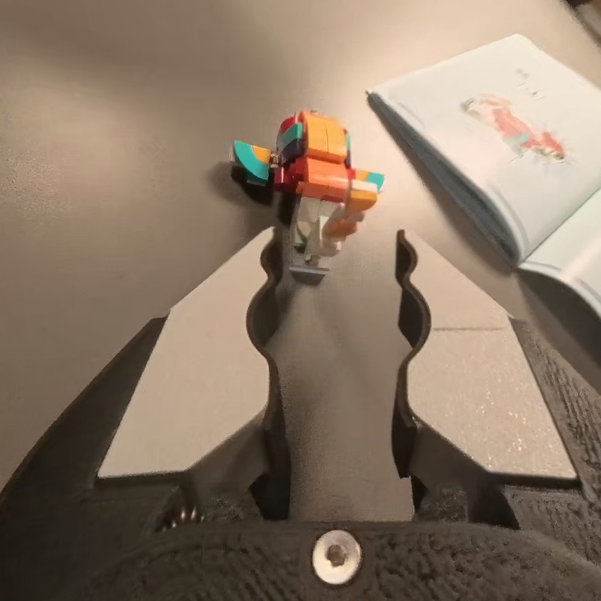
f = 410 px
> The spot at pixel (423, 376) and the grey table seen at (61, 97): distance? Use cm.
approx. 17.9 centimetres
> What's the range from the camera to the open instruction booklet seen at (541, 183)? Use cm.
approx. 21.3 centimetres
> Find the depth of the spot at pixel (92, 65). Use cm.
approx. 18.0 centimetres
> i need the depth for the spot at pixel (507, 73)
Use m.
approx. 0.257 metres
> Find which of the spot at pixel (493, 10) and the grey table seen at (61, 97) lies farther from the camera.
the spot at pixel (493, 10)
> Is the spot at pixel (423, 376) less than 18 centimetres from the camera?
yes
